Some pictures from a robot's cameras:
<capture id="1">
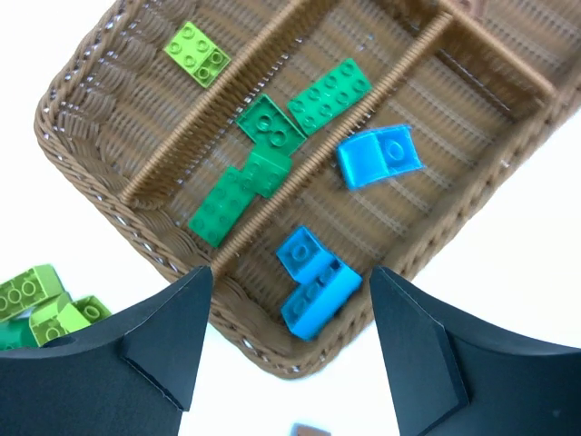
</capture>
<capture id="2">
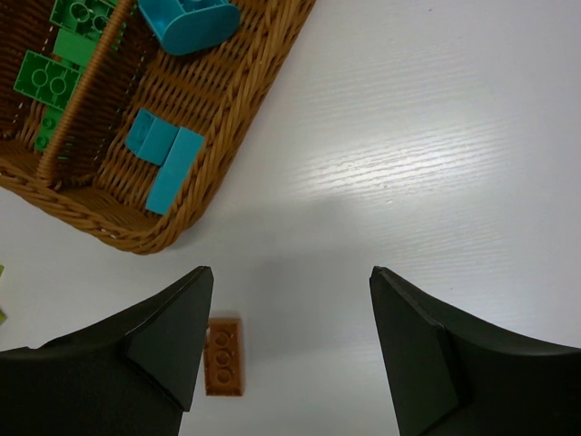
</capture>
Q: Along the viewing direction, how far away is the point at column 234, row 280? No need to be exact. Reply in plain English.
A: The camera sees the point at column 234, row 280 at a depth of 30 cm.
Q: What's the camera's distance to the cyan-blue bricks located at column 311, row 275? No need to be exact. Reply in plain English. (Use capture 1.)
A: The range from the camera to the cyan-blue bricks located at column 311, row 275 is 27 cm.
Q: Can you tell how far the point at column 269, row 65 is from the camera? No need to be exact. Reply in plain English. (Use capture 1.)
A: The point at column 269, row 65 lies at roughly 28 cm from the camera.
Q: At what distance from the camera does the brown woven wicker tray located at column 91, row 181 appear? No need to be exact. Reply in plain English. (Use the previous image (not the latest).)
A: The z-distance from the camera to the brown woven wicker tray located at column 91, row 181 is 27 cm.
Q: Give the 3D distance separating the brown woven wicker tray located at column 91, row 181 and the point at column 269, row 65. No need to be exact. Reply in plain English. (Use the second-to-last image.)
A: Between the brown woven wicker tray located at column 91, row 181 and the point at column 269, row 65, the distance is 16 cm.
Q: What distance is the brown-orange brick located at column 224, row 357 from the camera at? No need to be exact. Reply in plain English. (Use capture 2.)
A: The z-distance from the camera to the brown-orange brick located at column 224, row 357 is 30 cm.
